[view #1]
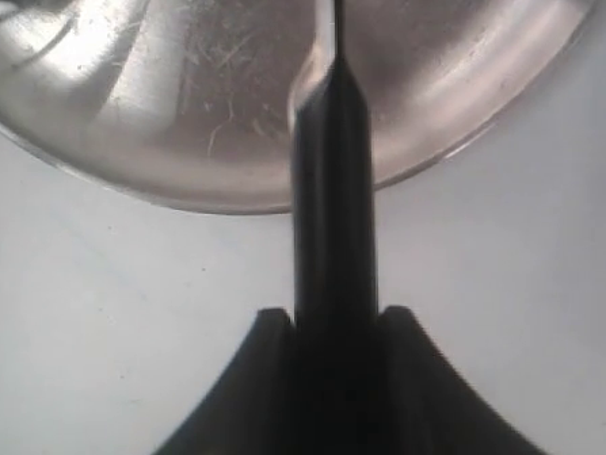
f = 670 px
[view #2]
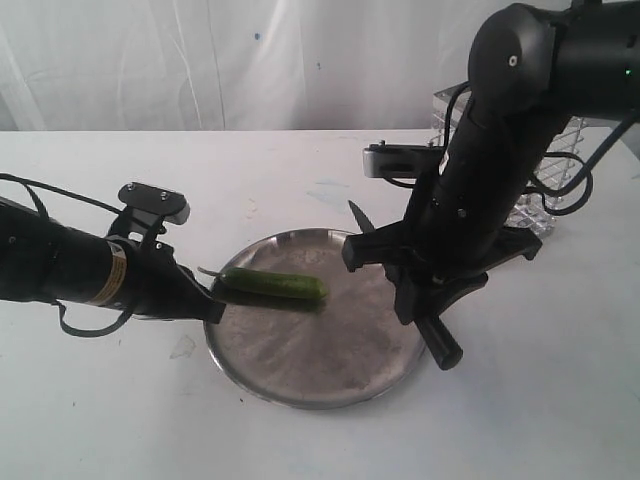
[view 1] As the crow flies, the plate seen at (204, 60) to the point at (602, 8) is 5.1 inches.
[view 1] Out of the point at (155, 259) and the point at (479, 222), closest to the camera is the point at (479, 222).
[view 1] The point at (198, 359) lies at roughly 11.1 inches from the camera.
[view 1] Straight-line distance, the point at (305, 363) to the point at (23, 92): 7.6 inches.
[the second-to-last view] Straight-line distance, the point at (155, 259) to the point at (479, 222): 5.1 inches.
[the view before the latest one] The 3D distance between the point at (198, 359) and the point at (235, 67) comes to 4.9 inches.
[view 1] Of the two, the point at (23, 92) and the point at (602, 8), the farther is the point at (23, 92).
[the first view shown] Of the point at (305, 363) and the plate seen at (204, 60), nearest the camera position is the point at (305, 363).
